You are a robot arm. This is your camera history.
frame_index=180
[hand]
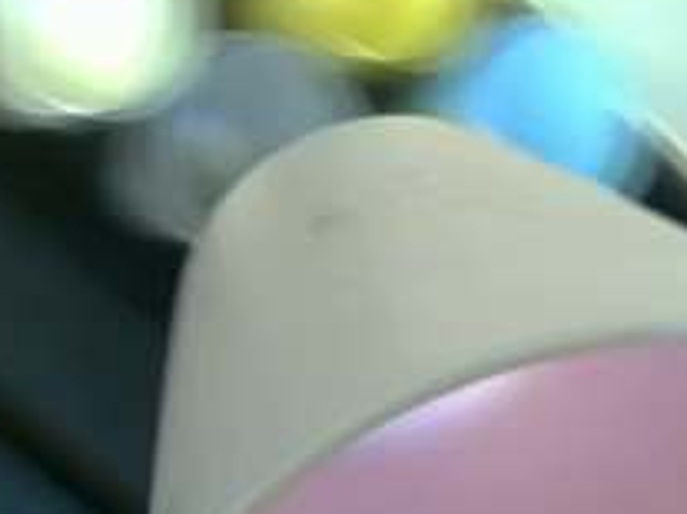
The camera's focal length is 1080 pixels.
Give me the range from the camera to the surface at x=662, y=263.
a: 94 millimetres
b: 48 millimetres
a
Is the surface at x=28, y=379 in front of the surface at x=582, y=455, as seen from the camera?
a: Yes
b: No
b
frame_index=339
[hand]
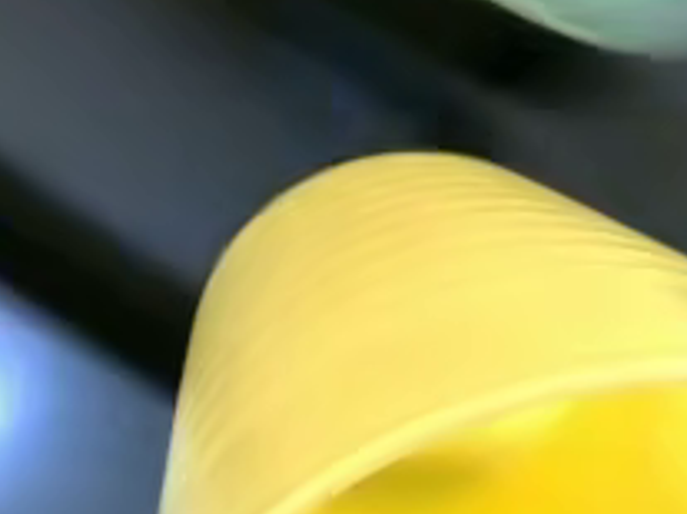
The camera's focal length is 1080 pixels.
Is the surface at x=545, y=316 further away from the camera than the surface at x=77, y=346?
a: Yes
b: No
b
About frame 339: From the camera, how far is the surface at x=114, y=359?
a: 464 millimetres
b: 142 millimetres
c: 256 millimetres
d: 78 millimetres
c
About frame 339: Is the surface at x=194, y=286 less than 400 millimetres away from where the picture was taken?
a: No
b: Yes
b
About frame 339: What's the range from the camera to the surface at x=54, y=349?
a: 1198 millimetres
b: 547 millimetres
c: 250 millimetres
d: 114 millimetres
c
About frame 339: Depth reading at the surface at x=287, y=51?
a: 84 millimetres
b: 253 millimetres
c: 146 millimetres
b
